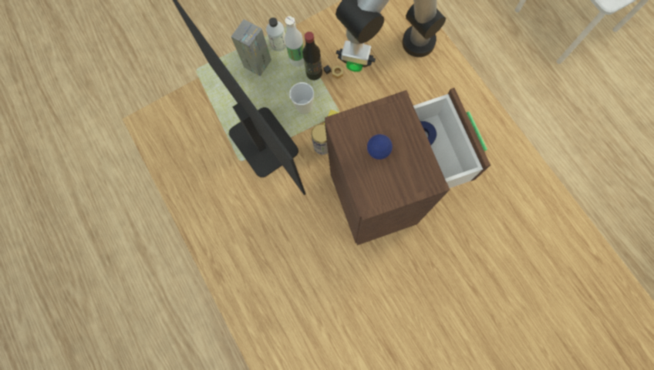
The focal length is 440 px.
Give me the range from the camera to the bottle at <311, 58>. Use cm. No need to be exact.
144 cm

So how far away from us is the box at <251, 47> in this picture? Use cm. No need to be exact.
142 cm

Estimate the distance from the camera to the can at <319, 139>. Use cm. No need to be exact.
139 cm

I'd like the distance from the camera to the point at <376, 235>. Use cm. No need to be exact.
134 cm

